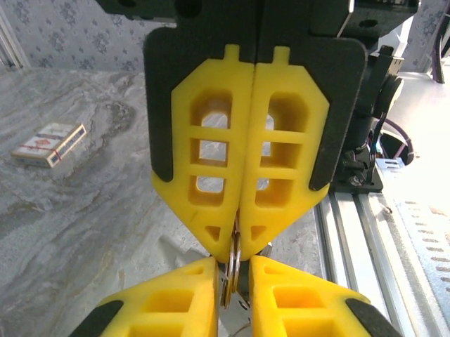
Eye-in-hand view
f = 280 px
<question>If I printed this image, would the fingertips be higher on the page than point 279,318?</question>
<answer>yes</answer>
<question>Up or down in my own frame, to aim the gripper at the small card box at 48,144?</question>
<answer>down</answer>
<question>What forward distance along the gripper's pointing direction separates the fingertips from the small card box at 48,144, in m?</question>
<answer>0.299 m</answer>
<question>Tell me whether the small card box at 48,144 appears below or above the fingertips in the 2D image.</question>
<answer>above</answer>
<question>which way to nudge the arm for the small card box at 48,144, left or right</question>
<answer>left</answer>
